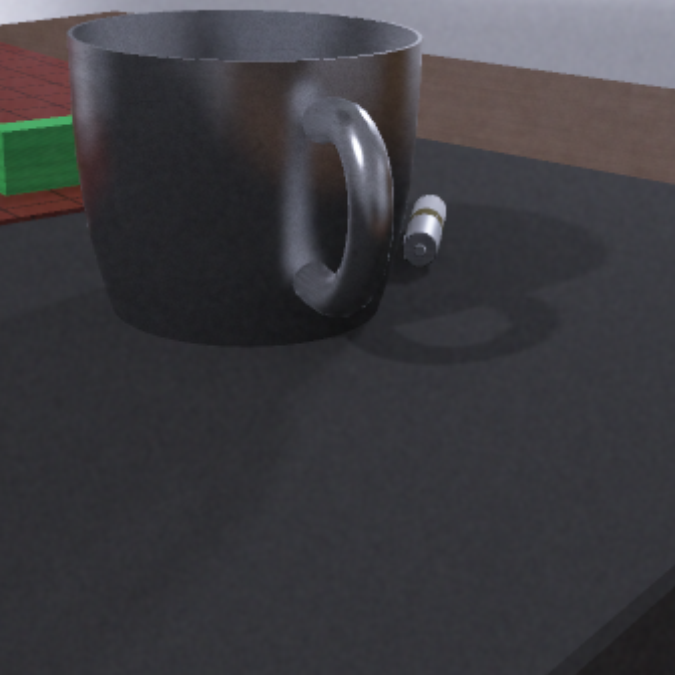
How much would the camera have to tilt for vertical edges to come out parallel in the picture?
20 degrees.

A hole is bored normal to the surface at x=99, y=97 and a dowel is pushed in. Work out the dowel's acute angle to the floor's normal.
89 degrees.

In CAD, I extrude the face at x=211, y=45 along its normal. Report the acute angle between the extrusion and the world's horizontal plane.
1 degree.

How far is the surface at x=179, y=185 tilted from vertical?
4 degrees.

